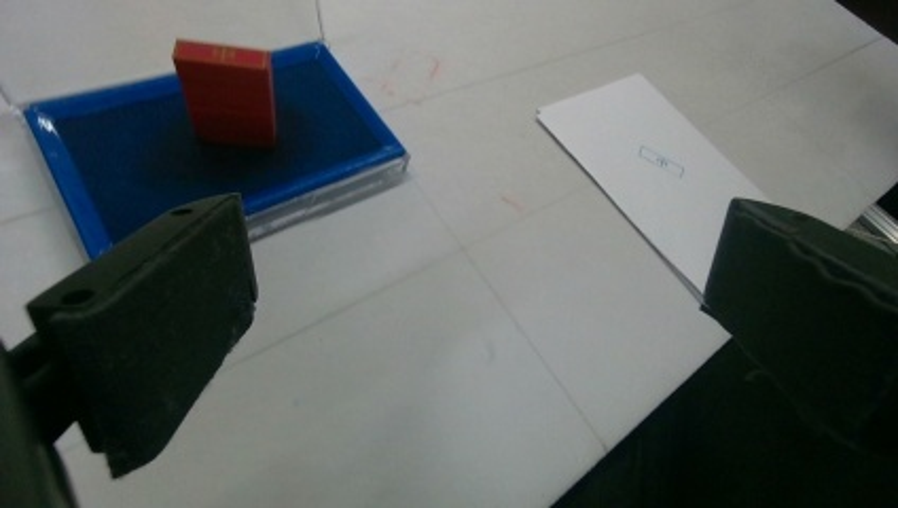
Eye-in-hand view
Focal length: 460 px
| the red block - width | 3.5 cm. |
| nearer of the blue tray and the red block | The red block. |
